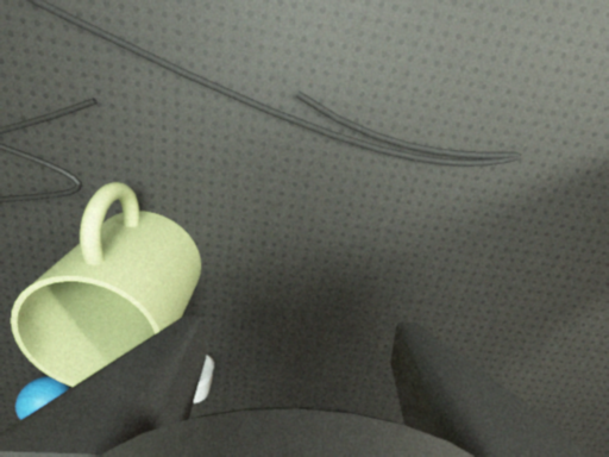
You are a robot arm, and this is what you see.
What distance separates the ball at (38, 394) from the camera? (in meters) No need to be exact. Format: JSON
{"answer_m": 0.32}
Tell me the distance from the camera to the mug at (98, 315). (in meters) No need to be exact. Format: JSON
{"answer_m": 0.28}
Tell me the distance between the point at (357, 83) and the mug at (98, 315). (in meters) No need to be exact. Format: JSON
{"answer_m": 0.25}
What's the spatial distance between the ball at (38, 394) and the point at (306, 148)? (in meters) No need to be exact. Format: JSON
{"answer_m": 0.30}
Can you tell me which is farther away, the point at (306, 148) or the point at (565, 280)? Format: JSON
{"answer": "point at (565, 280)"}
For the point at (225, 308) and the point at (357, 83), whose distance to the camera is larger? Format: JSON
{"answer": "point at (225, 308)"}
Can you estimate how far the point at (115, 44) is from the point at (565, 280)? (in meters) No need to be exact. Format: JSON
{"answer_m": 0.36}
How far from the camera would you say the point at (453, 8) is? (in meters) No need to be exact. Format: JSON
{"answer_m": 0.23}
